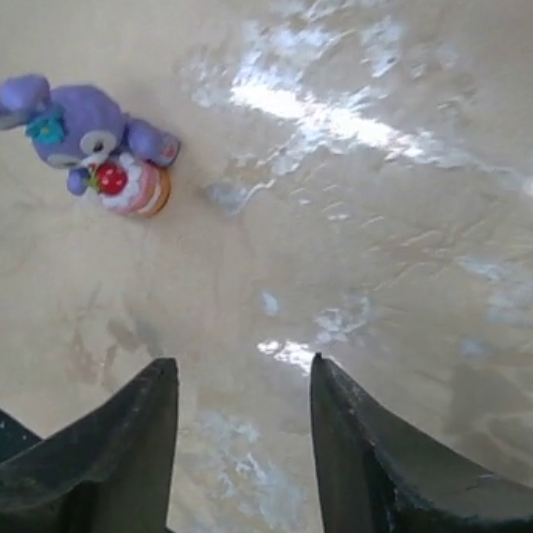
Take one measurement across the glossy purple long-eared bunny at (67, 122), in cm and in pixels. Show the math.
Actual size: about 3.2 cm
Endpoints: (50, 165), (83, 86)
Size in the image = sqrt((83 - 50)^2 + (165 - 86)^2) = 86 px
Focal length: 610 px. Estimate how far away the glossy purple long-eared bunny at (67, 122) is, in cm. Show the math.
Distance from the camera = focal length * actual size / size in the image = 610 * 3.2 / 86 = 22.7 cm
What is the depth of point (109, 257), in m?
0.278
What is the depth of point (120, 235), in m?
0.275
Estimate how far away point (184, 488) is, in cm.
25.9
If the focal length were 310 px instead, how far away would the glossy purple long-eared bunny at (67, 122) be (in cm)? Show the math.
Distance from the camera = focal length * actual size / size in the image = 310 * 3.2 / 86 = 11.5 cm
